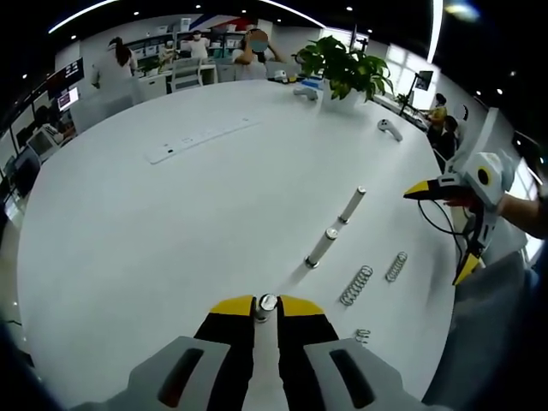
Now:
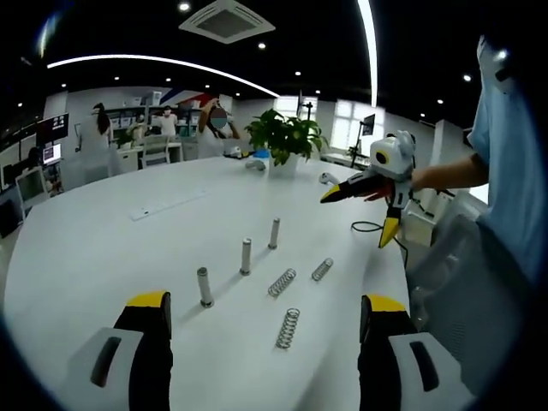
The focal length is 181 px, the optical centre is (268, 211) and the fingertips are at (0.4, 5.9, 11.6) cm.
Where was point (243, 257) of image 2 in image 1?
[316, 247]
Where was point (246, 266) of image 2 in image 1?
[315, 257]
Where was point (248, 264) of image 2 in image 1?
[320, 256]
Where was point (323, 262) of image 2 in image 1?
[396, 257]
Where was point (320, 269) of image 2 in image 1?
[394, 267]
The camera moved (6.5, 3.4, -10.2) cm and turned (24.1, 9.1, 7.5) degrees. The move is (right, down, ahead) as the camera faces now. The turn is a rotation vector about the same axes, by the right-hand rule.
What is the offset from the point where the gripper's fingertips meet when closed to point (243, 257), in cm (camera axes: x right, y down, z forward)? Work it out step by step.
Match in image 1: (316, 247)
Lens distortion: small
Without the rotation = (316, 247) rotated by (-24.1, -9.1, -7.5) degrees = (302, 330)
Shift in y = 330 - 257 = 73 px
Pixels from centre = 330 - 211 = 119 px
Depth = (focal length * move down - pixels from centre * move ahead) / shift = (181 * 3.4 - 119 * (-10.2)) / 73 = (615.4 - (-1213.8)) / 73 = 1829.2 / 73 = 25.1 cm
Right of the camera = (x - centre x) * depth / focal length = (243 - 268) * 25.1 / 181 = -3.5 cm
Down from the camera = (y - centre y) * depth / focal length = (257 - 211) * 25.1 / 181 = 6.4 cm
From the fingertips = (right, down, depth) - fingertips = (-3.5, 6.4, 25.1) - (0.4, 5.9, 11.6) = (-3.9, 0.5, 13.5) cm
Between the fingers? no
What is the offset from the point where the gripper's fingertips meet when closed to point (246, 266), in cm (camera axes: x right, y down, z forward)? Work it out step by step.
Match in image 1: (315, 257)
Lens distortion: small
Without the rotation = (315, 257) rotated by (-24.1, -9.1, -7.5) degrees = (304, 344)
Shift in y = 344 - 266 = 78 px
Pixels from centre = 344 - 211 = 133 px
Depth = (focal length * move down - pixels from centre * move ahead) / shift = (181 * 3.4 - 133 * (-10.2)) / 78 = (615.4 - (-1356.6)) / 78 = 1972 / 78 = 25.3 cm
Right of the camera ≈ -3.3 cm
Down from the camera ≈ 8.0 cm
From the fingertips = (right, down, depth) - fingertips = (-3.3, 8.0, 25.3) - (0.4, 5.9, 11.6) = (-3.7, 2.1, 13.7) cm
Between the fingers? no
